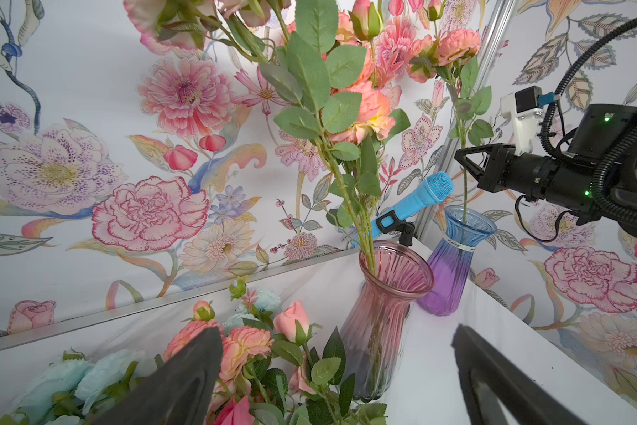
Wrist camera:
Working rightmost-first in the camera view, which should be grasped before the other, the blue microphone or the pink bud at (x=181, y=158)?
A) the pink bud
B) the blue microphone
B)
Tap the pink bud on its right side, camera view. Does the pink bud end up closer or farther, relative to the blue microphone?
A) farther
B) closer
A)
